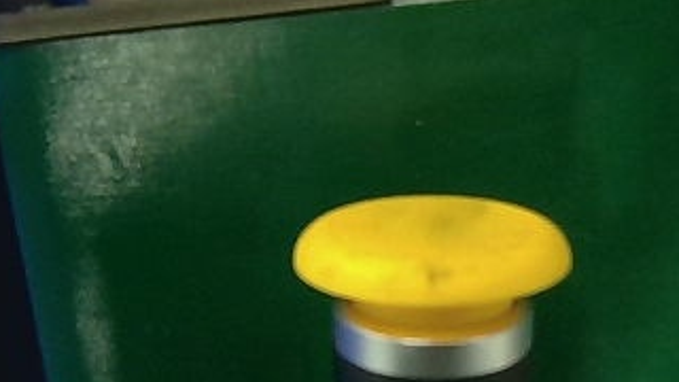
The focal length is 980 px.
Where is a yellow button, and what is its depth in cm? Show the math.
Position in the image: (421, 264)
Endpoints: (293, 265), (571, 265)
Size in the image = 571 - 293 = 278 px
True size ≈ 4.3 cm
Distance from the camera = focal length · true size / size in the image = 980 · 4.3 / 278 = 15.2 cm
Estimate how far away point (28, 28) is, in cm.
18.6
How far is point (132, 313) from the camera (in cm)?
19.5
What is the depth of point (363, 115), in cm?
18.6
